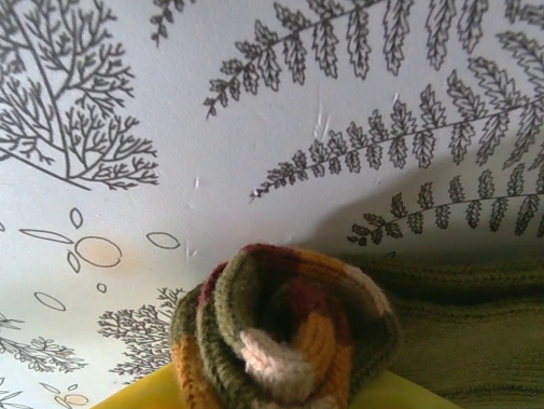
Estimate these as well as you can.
Question: Please estimate how far the surface at (x=329, y=339) lies from the surface at (x=133, y=300). No need to be exact.
Answer: 5 cm

Question: Can you tell me whether the surface at (x=263, y=186) or the surface at (x=133, y=300) is closer to the camera?
Answer: the surface at (x=263, y=186)

Question: Find which of the surface at (x=447, y=147) and the surface at (x=0, y=345) lies farther from the camera.
Answer: the surface at (x=0, y=345)

Question: Guess how far the surface at (x=114, y=49) is from the lens. No need to be exact.
Answer: 6 cm

Question: how far away is the surface at (x=329, y=339) from the camera in this shot
No need to be exact.
Answer: 7 cm

